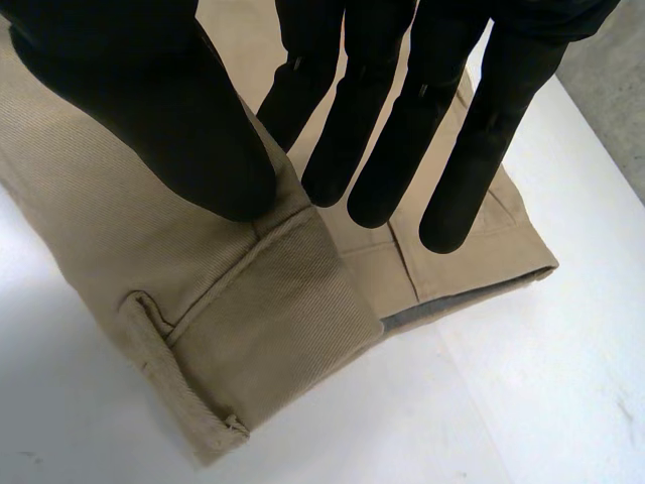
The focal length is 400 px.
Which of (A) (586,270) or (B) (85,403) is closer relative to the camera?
(B) (85,403)

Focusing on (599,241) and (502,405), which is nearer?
(502,405)

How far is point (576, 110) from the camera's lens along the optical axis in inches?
24.32

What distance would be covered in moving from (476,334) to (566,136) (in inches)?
16.90

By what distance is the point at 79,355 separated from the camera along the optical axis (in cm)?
15.0

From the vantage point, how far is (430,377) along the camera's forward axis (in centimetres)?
22.6

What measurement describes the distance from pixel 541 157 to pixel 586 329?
22.2 cm

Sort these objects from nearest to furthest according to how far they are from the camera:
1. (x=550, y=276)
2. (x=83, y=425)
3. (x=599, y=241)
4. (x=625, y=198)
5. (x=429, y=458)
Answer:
(x=83, y=425) → (x=429, y=458) → (x=550, y=276) → (x=599, y=241) → (x=625, y=198)

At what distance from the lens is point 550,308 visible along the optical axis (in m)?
0.314

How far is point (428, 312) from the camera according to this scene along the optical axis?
243 millimetres

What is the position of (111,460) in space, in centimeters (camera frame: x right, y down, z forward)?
(-7.5, 8.0, 14.2)

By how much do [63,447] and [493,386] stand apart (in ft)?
0.748

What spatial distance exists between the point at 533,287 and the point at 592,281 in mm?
106

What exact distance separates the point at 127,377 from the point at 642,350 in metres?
0.434

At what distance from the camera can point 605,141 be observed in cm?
60.6

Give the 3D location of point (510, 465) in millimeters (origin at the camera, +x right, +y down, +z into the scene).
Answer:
(112, 132, 229)

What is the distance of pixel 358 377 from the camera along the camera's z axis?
204 millimetres

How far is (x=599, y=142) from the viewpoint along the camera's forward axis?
60.8cm

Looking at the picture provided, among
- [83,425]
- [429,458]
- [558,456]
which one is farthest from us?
[558,456]

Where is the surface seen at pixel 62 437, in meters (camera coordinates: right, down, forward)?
(-0.090, 0.070, 0.139)

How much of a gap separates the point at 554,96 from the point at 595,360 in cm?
44.1

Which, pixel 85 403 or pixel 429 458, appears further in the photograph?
pixel 429 458

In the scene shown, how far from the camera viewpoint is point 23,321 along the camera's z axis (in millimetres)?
147
